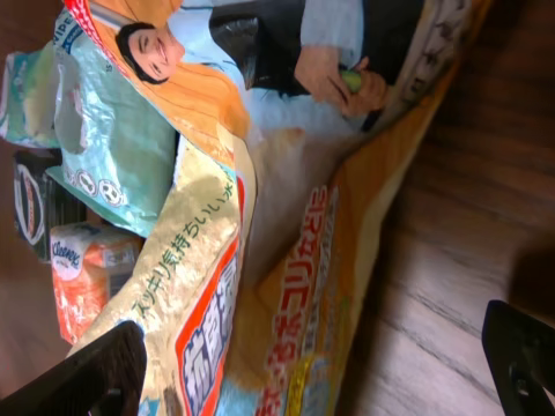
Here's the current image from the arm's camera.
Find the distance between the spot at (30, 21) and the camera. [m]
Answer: roughly 0.283 m
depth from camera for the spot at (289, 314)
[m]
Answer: roughly 0.087 m
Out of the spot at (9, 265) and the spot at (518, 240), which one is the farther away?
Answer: the spot at (9, 265)
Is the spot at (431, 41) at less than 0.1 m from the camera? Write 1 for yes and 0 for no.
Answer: 1
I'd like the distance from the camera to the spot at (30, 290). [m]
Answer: roughly 0.369 m
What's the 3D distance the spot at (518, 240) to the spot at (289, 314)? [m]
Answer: roughly 0.065 m
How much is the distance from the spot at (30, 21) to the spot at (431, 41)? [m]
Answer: roughly 0.315 m
